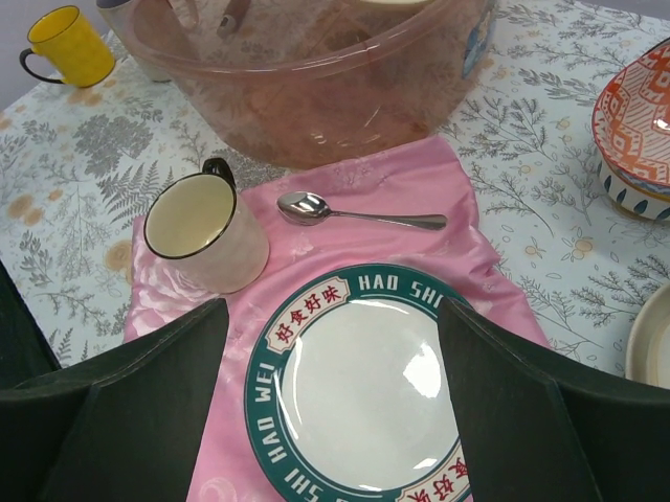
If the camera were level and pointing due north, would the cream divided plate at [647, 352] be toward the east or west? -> East
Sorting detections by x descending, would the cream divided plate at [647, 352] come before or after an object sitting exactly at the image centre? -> Before
